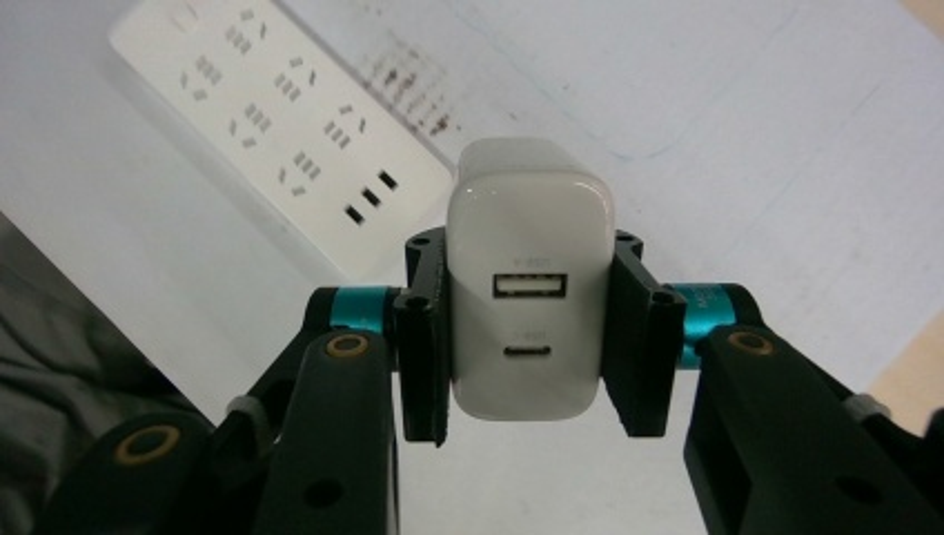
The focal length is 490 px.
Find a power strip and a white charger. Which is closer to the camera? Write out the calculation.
Power strip: at (328, 157), depth ≈ 28.3 cm
White charger: at (528, 226), depth ≈ 9.2 cm
Compare the depths: 9.2 < 28.3
Closer: white charger
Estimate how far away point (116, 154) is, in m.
0.31
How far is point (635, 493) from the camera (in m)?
0.30
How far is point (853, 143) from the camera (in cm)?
30.7
